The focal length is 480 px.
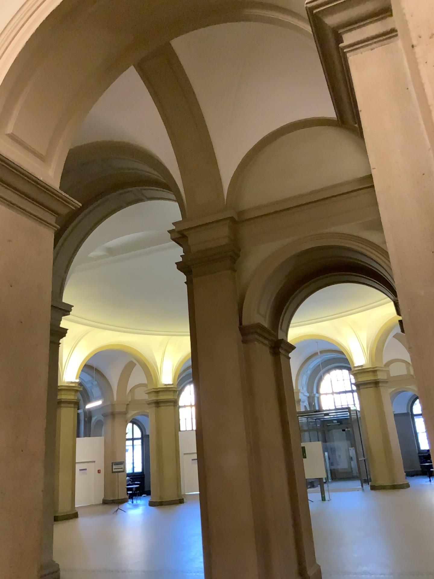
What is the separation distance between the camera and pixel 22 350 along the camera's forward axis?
7.71ft

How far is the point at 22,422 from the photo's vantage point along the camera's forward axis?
2.25 meters

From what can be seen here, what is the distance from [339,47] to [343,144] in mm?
401

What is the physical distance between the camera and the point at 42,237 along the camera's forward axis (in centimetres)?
263

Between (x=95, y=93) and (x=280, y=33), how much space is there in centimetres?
116

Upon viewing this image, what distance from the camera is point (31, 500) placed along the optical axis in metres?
2.22

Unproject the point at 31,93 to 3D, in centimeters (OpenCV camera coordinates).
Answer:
(-100, -103, 261)

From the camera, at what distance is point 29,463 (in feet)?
7.35

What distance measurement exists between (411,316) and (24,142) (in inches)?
87.1

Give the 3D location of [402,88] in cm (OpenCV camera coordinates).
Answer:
(60, -63, 156)

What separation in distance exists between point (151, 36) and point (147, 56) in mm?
123

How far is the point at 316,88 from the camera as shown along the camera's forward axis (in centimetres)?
240

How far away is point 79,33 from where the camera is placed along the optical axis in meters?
2.62

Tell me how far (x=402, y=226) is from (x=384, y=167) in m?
0.21

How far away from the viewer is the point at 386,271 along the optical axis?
4.72ft

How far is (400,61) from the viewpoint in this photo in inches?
61.2

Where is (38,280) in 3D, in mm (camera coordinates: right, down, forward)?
(-936, -15, 2539)
